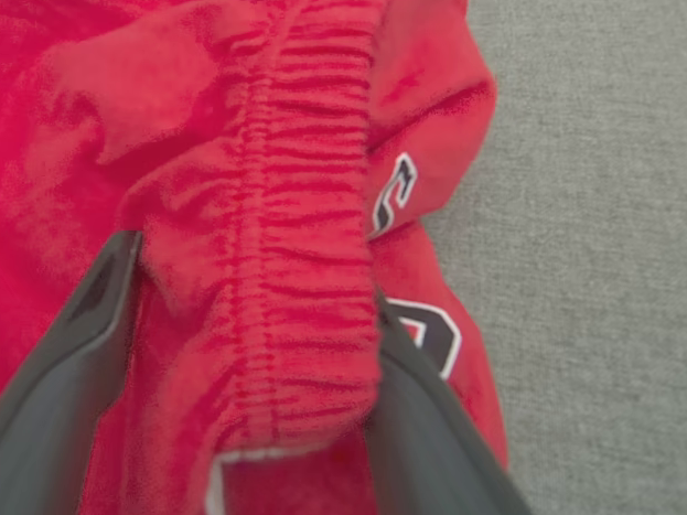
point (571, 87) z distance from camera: 7.2in.
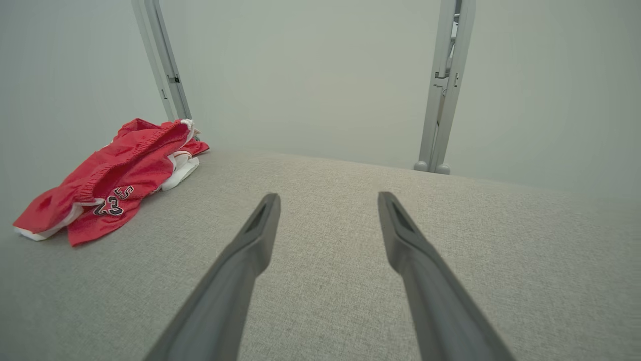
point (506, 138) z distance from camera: 26.0in.
